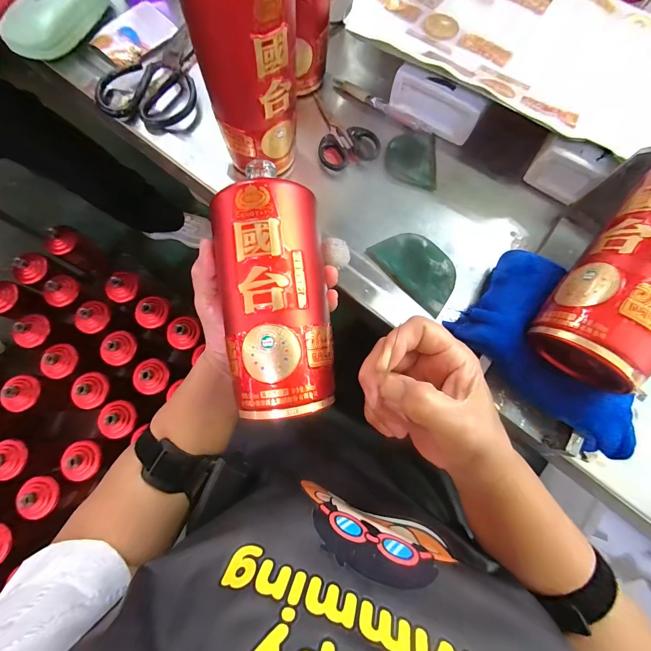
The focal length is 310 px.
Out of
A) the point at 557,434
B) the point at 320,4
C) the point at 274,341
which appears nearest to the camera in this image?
the point at 274,341

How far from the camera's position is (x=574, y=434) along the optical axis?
0.828 feet

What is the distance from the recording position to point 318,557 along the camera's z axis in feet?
0.583

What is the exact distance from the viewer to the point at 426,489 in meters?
0.332

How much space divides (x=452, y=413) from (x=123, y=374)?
0.937 m

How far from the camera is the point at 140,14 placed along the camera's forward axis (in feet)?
1.328

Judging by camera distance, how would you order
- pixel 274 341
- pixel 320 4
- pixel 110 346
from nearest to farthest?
pixel 274 341 → pixel 320 4 → pixel 110 346

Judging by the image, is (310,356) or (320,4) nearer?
(310,356)

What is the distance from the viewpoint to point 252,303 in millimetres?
211

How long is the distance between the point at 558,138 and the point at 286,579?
1.444ft

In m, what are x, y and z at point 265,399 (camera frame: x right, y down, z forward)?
(-0.040, 0.050, 0.211)

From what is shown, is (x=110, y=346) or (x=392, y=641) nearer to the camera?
(x=392, y=641)

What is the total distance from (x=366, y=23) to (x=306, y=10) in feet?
0.255

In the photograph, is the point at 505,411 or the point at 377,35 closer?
the point at 505,411

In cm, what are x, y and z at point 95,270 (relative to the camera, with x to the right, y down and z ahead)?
(-67.5, -16.1, 92.0)

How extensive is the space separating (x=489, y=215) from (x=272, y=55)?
267 millimetres

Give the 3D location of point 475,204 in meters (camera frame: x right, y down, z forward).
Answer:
(0.172, -0.139, 0.359)

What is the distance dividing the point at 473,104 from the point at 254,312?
1.095 ft

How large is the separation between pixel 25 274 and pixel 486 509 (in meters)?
1.012

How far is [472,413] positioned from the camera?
0.616ft

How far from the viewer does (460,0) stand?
369 mm

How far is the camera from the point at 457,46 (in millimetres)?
355

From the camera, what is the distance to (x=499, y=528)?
217mm
